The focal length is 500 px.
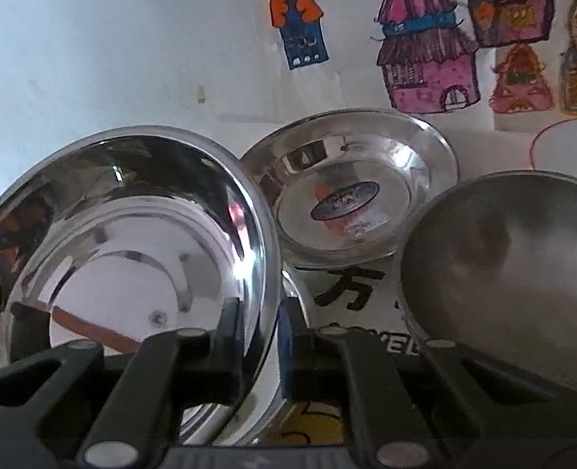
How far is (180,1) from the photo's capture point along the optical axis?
1.265 feet

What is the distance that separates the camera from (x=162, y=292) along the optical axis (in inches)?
7.15

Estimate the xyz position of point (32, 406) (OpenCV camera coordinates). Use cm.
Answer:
(-3.7, 2.6, 6.4)

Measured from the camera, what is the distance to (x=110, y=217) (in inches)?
7.68

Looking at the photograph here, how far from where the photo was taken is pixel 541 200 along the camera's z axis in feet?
0.742

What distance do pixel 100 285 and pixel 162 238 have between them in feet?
0.111

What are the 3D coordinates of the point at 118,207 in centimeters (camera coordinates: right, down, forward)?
(-6.9, -1.0, 19.4)

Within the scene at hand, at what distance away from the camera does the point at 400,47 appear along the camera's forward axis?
0.340 metres

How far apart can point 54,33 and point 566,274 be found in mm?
523

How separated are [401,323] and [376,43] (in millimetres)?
210

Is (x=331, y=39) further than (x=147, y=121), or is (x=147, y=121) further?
(x=147, y=121)

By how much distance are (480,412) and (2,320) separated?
189 mm

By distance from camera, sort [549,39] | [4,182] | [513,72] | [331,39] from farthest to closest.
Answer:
[4,182] > [331,39] > [513,72] > [549,39]

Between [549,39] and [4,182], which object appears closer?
[549,39]

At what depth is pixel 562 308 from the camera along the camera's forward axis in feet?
0.663

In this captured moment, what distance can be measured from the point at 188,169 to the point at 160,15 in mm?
293

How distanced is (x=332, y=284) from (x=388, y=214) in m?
0.063

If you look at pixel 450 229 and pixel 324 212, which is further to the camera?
pixel 324 212

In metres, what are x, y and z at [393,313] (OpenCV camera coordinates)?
(0.056, 0.043, 0.262)

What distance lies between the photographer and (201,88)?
44.6 cm

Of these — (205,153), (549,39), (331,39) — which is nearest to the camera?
(205,153)

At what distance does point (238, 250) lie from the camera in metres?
0.170

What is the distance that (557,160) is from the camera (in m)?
0.282
